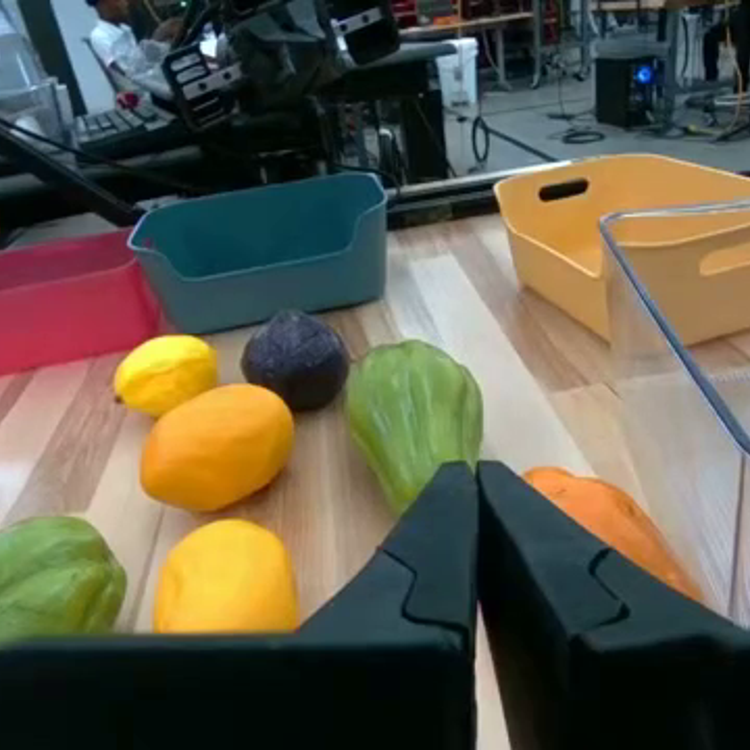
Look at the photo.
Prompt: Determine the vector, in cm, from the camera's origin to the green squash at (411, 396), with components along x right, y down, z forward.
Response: (0.1, 0.6, 32.7)

